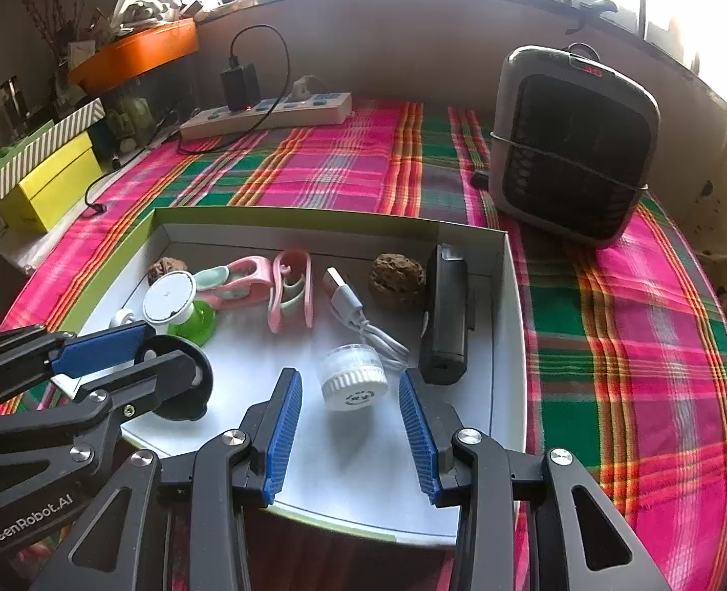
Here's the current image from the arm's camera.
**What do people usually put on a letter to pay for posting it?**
A postage stamp

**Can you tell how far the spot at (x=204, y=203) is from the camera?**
251 millimetres

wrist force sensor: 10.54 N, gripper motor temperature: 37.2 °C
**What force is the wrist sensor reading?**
10.54 N

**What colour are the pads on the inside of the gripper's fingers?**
The pads are blue.

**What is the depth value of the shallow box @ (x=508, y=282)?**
141 millimetres

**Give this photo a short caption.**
Robot gripper over a box of small items

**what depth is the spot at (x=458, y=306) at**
136 millimetres

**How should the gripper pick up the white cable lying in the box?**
Grip it gently by the firm plug end and lift slowly so the cord doesn't snag on other items.

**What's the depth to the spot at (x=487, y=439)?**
76 millimetres

